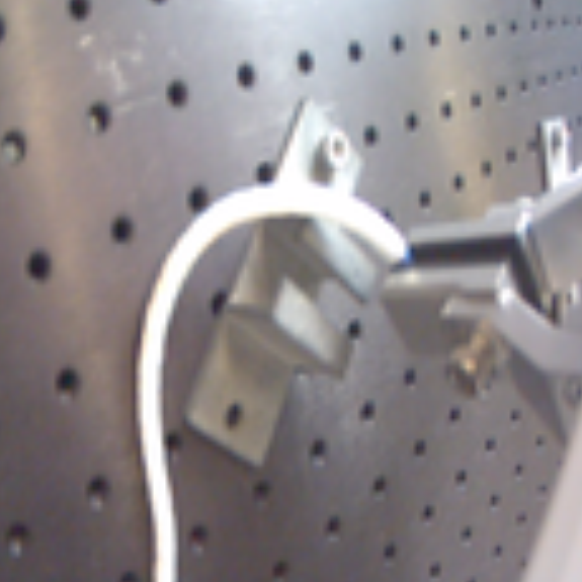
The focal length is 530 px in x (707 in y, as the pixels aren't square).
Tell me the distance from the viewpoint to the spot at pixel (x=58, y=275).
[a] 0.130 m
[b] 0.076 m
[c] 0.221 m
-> a
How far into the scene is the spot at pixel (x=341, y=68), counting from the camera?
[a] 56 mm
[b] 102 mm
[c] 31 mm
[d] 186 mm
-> d
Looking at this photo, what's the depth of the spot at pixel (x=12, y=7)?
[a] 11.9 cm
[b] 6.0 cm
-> a
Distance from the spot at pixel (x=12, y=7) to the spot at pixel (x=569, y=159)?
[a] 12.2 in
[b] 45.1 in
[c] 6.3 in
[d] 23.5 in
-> a
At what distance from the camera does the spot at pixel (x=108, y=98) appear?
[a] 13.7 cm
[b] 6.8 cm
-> a
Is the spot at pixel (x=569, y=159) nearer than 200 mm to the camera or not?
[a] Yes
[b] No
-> b
